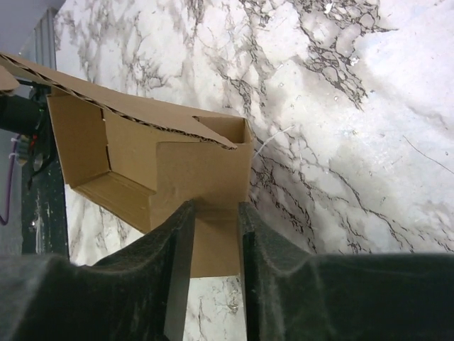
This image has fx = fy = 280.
[request] What's the sideways correction so the jaws line up with the carton located at [169, 150]? Roughly is fine. Reply in plain English.
[reply] The TCP must translate sideways to align with the carton located at [169, 150], by 0.02 meters to the left.
[request] By how much should the gripper move forward to bring its tips level with the carton located at [169, 150]? Roughly is fine. Reply in plain English.
[reply] Along the gripper's pointing direction, the carton located at [169, 150] lies ahead of the fingertips by 0.02 meters.
